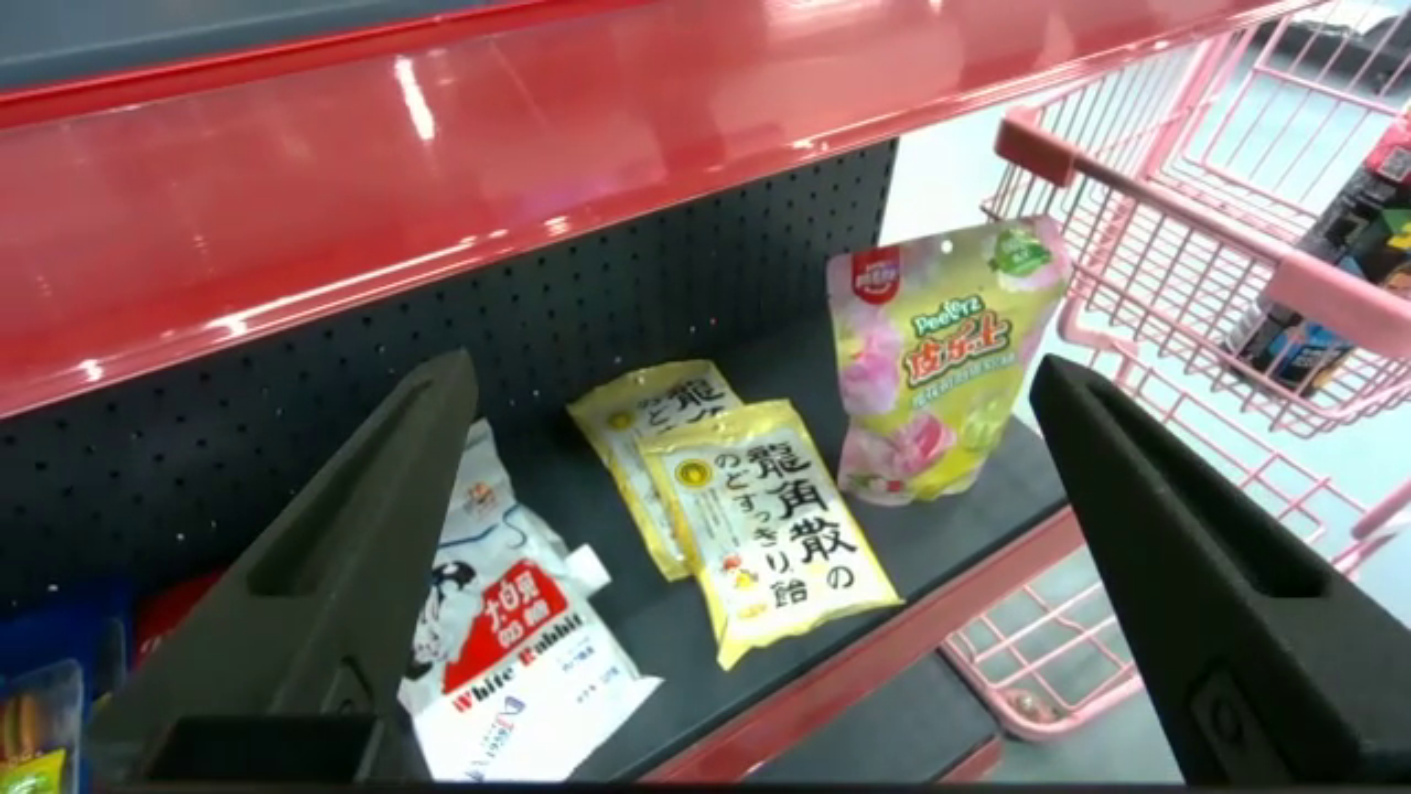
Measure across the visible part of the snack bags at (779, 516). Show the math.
Actual span ≈ 12.3 cm
Edge pixels: (686, 553), (838, 494)
Span in pixels = √((838 − 686)² + (553 − 494)²) = 163 px
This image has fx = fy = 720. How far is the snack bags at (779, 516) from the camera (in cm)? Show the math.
Depth = focal length × actual span / span in pixels = 720 × 12.3 / 163 = 54.3 cm
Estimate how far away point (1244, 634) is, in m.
0.079
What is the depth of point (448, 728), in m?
0.417
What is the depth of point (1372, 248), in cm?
43.8
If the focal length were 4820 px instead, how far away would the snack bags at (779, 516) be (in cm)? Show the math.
Depth = focal length × actual span / span in pixels = 4820 × 12.3 / 163 = 363.7 cm
